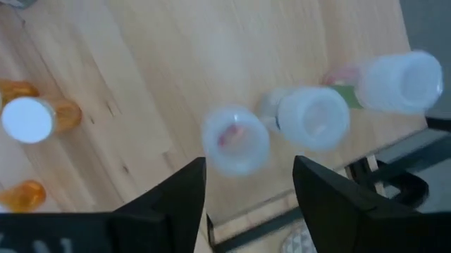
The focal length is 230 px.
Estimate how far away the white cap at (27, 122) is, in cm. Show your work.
Real size ≈ 4.6 cm
Edges: (27, 97), (27, 143)
Size in the image = 143 − 97 = 46 px
Depth = focal length × real size ÷ size in the image = 230 × 4.6 ÷ 46 = 23.0 cm
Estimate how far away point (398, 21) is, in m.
0.170
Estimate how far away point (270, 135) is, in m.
0.170
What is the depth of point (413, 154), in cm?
16.1
